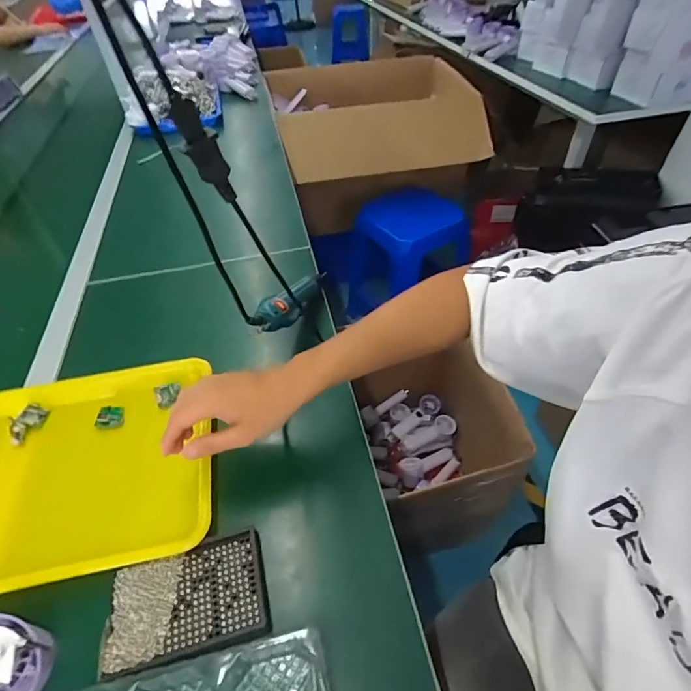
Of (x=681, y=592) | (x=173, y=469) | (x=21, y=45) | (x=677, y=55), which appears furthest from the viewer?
(x=21, y=45)

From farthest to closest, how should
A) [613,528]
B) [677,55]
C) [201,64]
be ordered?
[201,64] > [677,55] > [613,528]

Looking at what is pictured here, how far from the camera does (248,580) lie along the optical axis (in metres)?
0.40

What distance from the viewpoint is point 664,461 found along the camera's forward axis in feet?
0.81

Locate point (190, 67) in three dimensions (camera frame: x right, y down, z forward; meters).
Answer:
(-0.491, -0.881, 1.331)

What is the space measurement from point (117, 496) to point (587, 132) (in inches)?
64.54

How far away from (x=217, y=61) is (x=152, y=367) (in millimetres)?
1269

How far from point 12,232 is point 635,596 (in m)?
1.73

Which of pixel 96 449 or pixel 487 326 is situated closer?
pixel 487 326

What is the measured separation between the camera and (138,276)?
709 millimetres

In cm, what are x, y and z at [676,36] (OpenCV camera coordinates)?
(79.7, -74.2, 101.0)

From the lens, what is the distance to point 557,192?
1260 mm

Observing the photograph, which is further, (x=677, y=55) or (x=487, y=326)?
(x=677, y=55)

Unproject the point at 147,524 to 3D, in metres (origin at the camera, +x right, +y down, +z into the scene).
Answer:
(-0.228, 0.206, 0.484)

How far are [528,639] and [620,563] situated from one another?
0.19 m

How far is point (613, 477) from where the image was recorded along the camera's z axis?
0.29 metres

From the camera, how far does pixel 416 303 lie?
46.0 cm

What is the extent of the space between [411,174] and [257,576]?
1.18 m

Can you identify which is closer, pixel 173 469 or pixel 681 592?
pixel 681 592

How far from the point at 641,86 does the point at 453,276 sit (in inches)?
42.99

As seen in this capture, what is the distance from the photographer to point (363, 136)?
136.7 cm

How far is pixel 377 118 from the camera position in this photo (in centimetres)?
129.8

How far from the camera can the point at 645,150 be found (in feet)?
4.48
